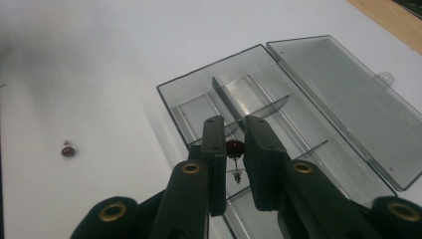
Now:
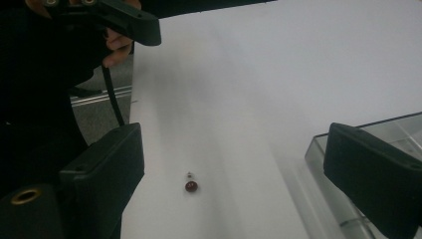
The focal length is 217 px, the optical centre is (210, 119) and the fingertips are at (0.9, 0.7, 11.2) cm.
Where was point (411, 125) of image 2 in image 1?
[248, 61]
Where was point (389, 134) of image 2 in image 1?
[235, 71]
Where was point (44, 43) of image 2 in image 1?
out of view
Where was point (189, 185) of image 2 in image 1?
[65, 151]
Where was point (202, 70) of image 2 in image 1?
[75, 41]
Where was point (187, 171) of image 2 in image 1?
[64, 138]
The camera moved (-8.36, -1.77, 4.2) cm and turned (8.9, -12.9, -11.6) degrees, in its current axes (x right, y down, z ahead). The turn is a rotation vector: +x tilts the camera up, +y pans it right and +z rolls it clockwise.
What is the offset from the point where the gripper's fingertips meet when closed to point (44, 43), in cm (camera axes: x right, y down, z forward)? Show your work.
Same point in image 1: out of view, so can't triangulate
Estimated depth: about 25.1 cm
Right of the camera: about -19.5 cm
Down from the camera: about -8.9 cm
Offset = (right, down, depth) - fingertips = (-19.5, -8.9, 25.1) - (0.9, 0.7, 11.2) = (-20.4, -9.6, 13.9) cm
Between the fingers? no
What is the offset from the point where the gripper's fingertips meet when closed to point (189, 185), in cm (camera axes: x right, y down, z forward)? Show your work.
Same point in image 1: (65, 151)
Lens distortion: small
Corrected for the turn = (65, 151) rotated by (-8.9, 12.9, 11.6) degrees = (119, 158)
Disparity in x = 119 - 189 = -70 px
Pixels from centre = 119 - 210 = -91 px
Depth = (focal length * move right - pixels from centre * move ahead) / disparity = (217 * (-8.36) - (-91) * 4.2) / (-70) = (-1814.12 - (-382.2)) / (-70) = -1431.92 / (-70) = 20.5 cm
Right of the camera = (x - centre x) * depth / focal length = (189 - 210) * 20.5 / 217 = -2.0 cm
Down from the camera = (y - centre y) * depth / focal length = (185 - 119) * 20.5 / 217 = 6.2 cm
Offset = (right, down, depth) - fingertips = (-2.0, 6.2, 20.5) - (0.9, 0.7, 11.2) = (-2.9, 5.5, 9.3) cm
Between the fingers? no
